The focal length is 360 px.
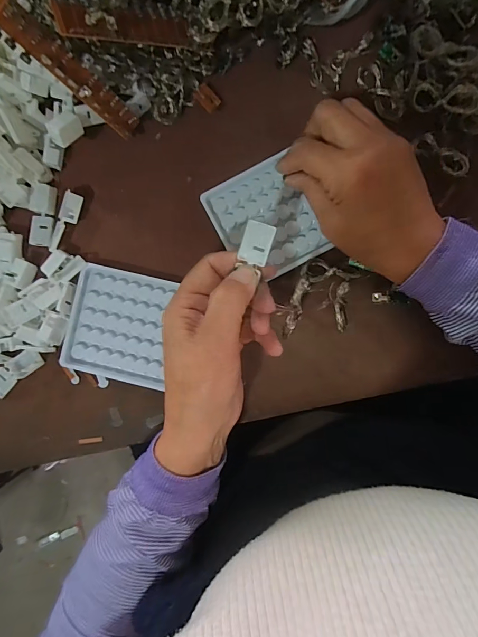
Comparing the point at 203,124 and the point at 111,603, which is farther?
the point at 203,124

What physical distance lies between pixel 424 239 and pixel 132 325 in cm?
24.5

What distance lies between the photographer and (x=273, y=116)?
1.077ft

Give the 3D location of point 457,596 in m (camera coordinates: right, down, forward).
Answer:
(0.113, 0.144, 0.188)

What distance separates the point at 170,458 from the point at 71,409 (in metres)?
0.140

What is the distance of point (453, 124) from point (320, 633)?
1.231 feet

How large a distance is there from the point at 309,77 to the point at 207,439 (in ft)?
1.038

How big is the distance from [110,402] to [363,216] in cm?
26.3

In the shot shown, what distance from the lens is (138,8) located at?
0.874 feet

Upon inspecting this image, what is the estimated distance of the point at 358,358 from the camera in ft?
1.052

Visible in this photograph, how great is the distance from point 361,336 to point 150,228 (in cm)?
21.2

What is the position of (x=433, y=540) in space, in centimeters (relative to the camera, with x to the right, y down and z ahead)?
(11.6, 13.2, 21.6)

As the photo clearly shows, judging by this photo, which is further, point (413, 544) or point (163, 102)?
point (163, 102)

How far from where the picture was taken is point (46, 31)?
267mm

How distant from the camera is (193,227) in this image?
0.322 metres

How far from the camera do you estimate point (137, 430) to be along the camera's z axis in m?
0.328

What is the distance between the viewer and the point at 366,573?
211 millimetres

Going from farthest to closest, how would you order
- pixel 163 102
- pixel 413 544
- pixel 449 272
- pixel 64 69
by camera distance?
pixel 163 102 → pixel 64 69 → pixel 449 272 → pixel 413 544

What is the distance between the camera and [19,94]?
0.976 feet

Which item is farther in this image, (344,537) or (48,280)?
(48,280)

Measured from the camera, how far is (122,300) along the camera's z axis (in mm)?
328

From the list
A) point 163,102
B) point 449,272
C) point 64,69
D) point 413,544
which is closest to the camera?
point 413,544

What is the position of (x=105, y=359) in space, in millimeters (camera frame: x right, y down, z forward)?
(-118, 36, 326)
